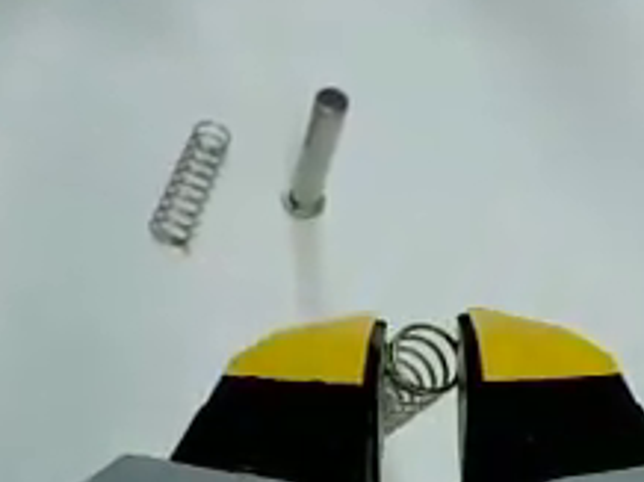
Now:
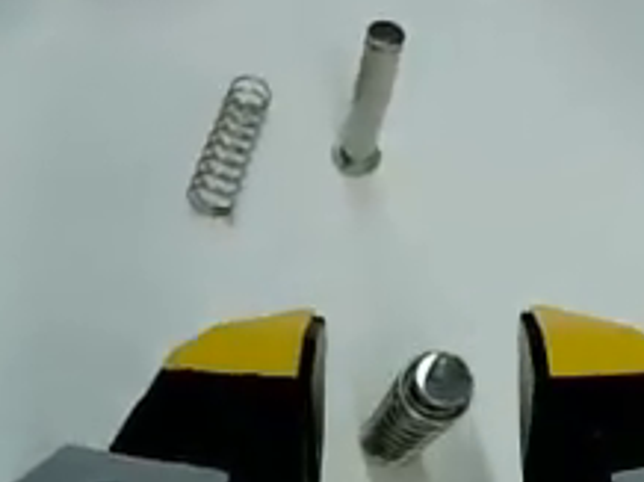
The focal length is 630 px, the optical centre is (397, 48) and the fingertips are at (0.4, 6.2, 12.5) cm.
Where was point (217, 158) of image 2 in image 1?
[178, 194]
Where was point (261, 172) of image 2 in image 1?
[217, 209]
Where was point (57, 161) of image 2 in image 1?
[36, 187]
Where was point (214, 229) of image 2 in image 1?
[172, 258]
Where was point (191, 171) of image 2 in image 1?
[154, 205]
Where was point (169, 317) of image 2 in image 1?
[132, 334]
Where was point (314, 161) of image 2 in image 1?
[266, 202]
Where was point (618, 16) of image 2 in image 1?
[567, 84]
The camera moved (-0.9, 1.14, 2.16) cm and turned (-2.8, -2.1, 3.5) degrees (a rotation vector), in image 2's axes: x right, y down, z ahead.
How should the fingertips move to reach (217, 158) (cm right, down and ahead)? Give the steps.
In image 1: (178, 194)
Lens distortion: too large to triangulate
Depth: about 19.5 cm
Right of the camera: about -5.8 cm
Down from the camera: about 3.5 cm
Offset = (right, down, depth) - fingertips = (-5.8, 3.5, 19.5) - (0.4, 6.2, 12.5) = (-6.2, -2.7, 7.0) cm
Between the fingers? no
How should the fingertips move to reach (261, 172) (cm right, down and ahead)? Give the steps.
In image 1: (217, 209)
Lens distortion: too large to triangulate
Depth: about 20.2 cm
Right of the camera: about -4.5 cm
Down from the camera: about 4.1 cm
Offset = (right, down, depth) - fingertips = (-4.5, 4.1, 20.2) - (0.4, 6.2, 12.5) = (-4.9, -2.1, 7.7) cm
Between the fingers? no
